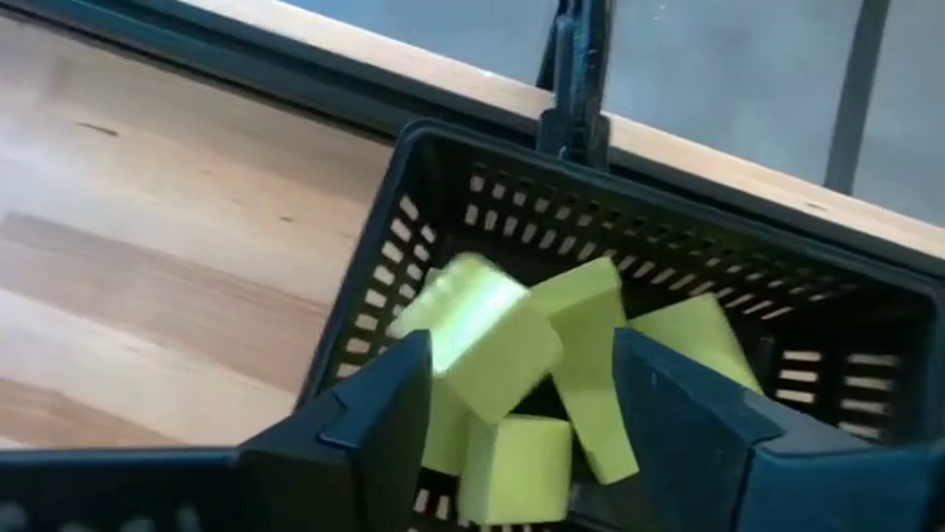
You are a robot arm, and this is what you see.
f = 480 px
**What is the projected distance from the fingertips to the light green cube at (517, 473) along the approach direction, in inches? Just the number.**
0.5

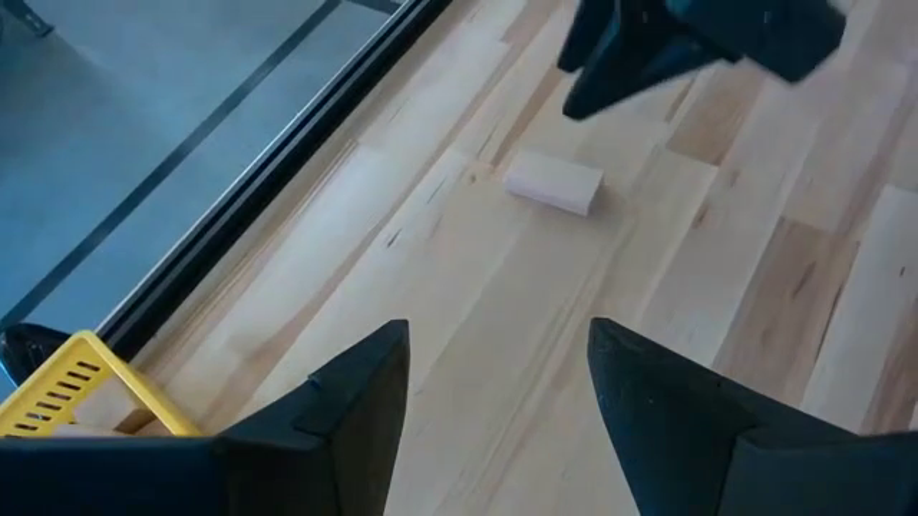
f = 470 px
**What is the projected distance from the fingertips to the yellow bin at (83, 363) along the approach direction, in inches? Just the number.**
5.2

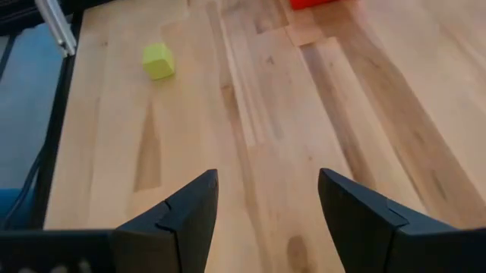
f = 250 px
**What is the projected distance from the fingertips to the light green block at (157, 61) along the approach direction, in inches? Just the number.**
8.2

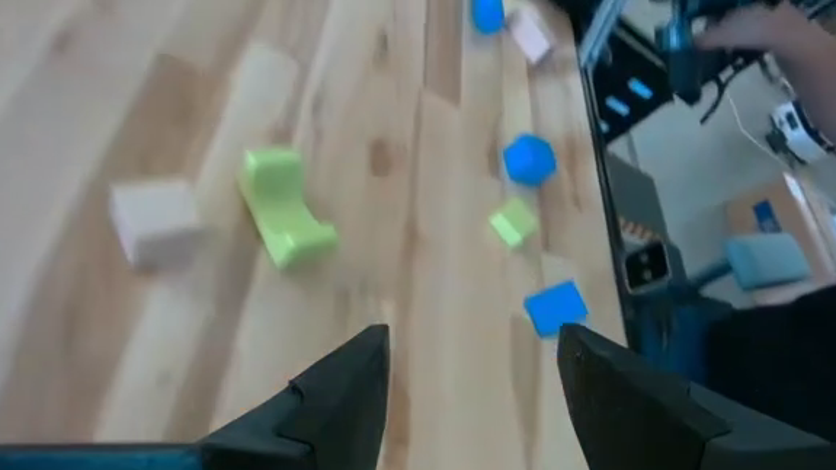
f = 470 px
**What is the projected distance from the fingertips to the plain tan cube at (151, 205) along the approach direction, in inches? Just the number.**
5.3

